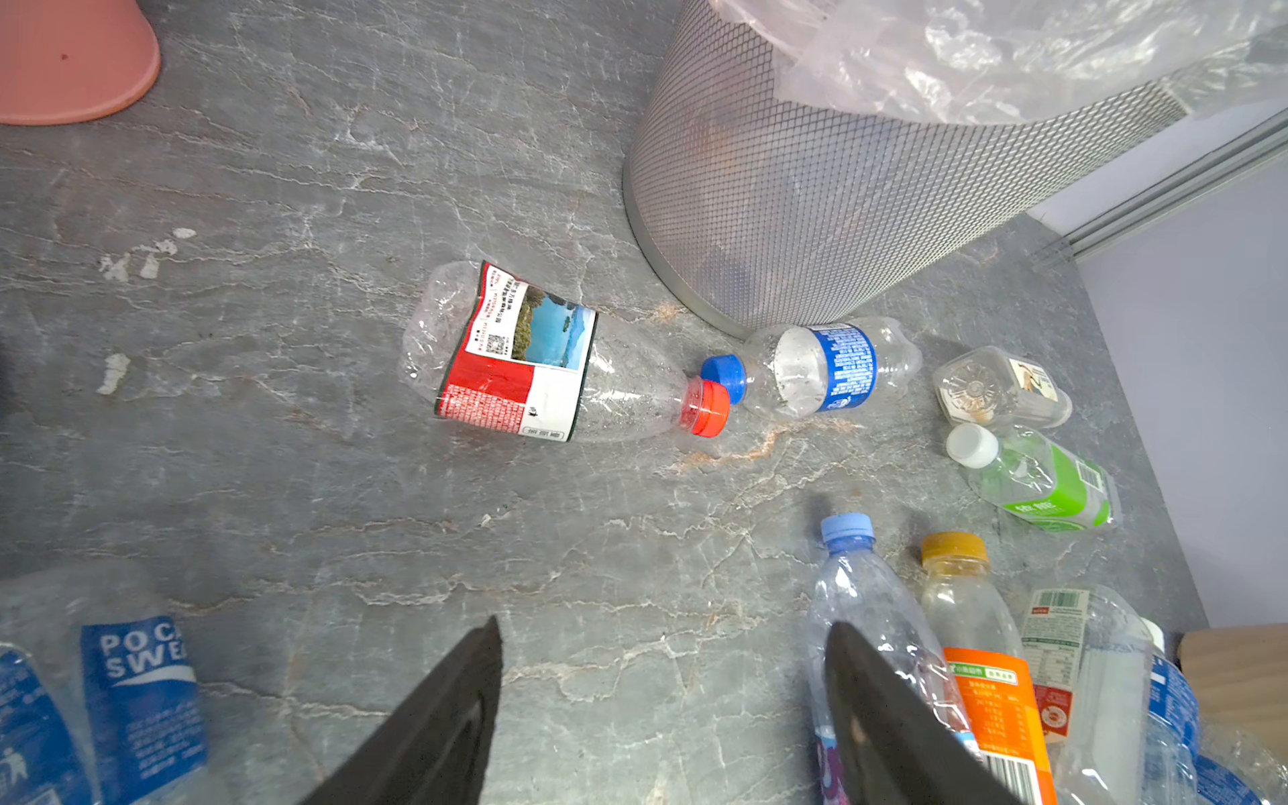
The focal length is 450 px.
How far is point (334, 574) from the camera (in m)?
0.20
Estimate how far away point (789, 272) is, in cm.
27.4
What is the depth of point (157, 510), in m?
0.18
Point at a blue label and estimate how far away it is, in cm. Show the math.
Location: (847, 347)
Endpoints: (840, 324), (850, 406)
Apparent size = √((850 - 840)² + (406 - 324)²) = 83 px
Physical size ≈ 5.3 cm
Depth = focal length · physical size / apparent size = 450 · 5.3 / 83 = 28.7 cm
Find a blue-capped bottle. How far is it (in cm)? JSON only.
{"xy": [798, 373], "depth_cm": 29.3}
